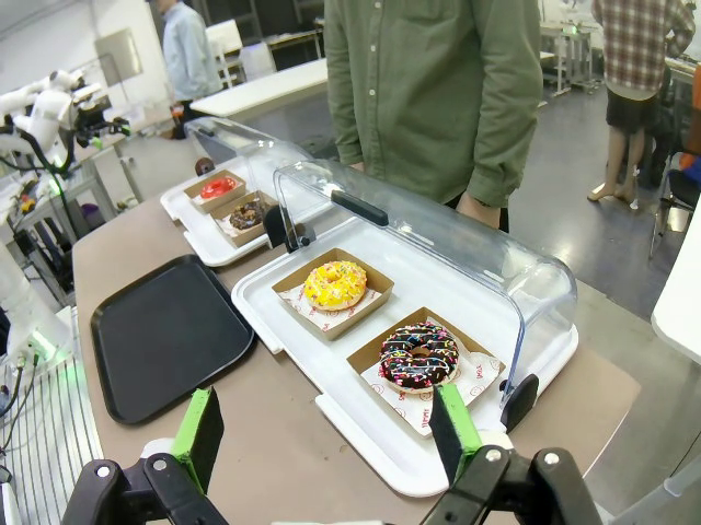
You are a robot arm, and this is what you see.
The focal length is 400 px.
In this photo, the way the black tray at (169, 330) must go, left or right, to reach the yellow donut at (334, 287) is right.
Left/right direction to push the white tray at (405, 458) to the black tray at (169, 330): left.
The sprinkled chocolate donut at (420, 354), as compared with the black tray at (169, 330), is found further to the right in the image.
Pushing the yellow donut at (334, 287) to the white tray at (405, 458) moves it, in depth from the camera, closer
Along the image's vertical axis, the white tray at (405, 458) is displaced from the sprinkled chocolate donut at (420, 354) in this direction: down.
the depth move for the black tray at (169, 330) to reach the white tray at (405, 458), relative to the camera, is closer
Toward the yellow donut at (334, 287), the white tray at (405, 458) must move in the image in this vertical direction: up.
The vertical direction in the picture that takes the white tray at (405, 458) to the black tray at (169, 330) is up.
